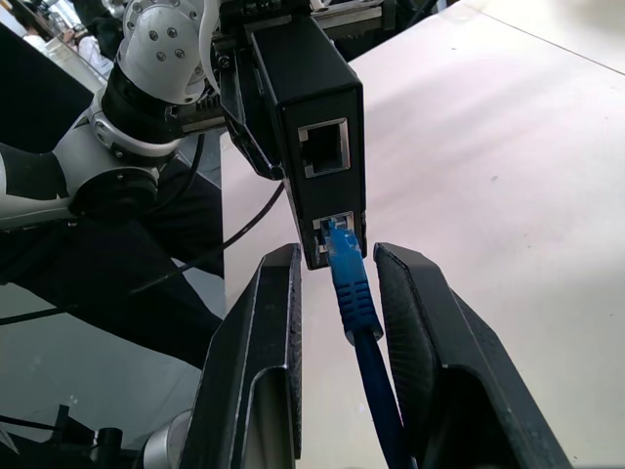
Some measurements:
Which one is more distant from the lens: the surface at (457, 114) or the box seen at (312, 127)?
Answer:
The surface at (457, 114).
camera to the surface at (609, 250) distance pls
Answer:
About 21.8 cm.
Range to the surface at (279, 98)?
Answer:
About 9.0 cm.
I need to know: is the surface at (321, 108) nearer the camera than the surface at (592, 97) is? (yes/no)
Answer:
Yes.
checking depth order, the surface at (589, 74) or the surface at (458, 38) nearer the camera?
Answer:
The surface at (589, 74).
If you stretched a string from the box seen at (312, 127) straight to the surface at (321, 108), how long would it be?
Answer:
About 0.5 cm.
